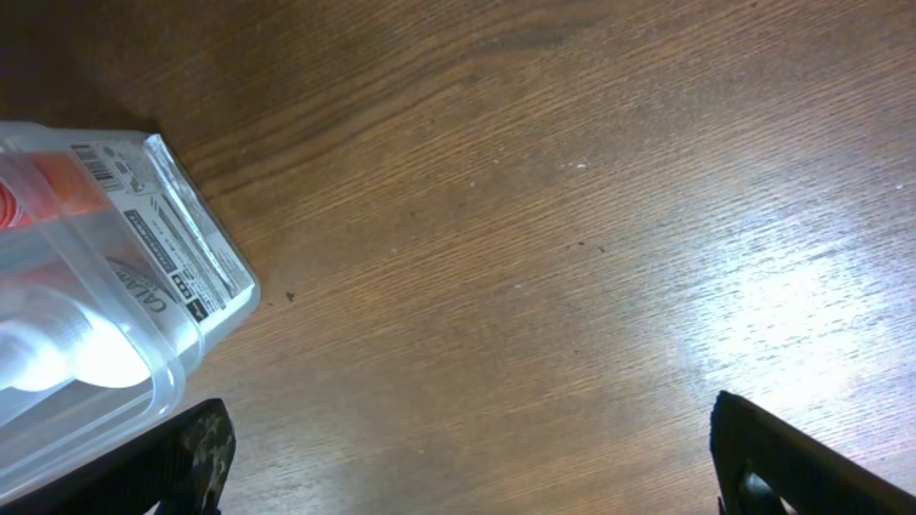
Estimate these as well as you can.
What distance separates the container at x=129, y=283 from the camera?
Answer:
About 178 mm
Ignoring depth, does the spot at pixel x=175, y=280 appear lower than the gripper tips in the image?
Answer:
No
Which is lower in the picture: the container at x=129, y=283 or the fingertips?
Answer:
The fingertips
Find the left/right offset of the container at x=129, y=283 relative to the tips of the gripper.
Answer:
Left 126 mm
